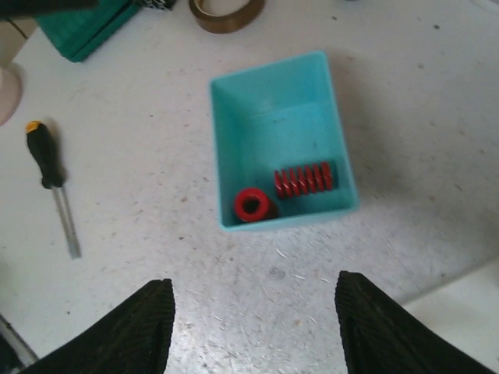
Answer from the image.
How long is the small red spring seen at x=316, y=179 from one end to the other? Tell me briefly. 5.2 cm.
Is the small red spring seen at x=316, y=179 more than 6 cm in width? No
Which one's further back, the small red spring seen at x=316, y=179 or the yellow-handled screwdriver seen at x=42, y=146? Answer in a sentence. The yellow-handled screwdriver is deeper.
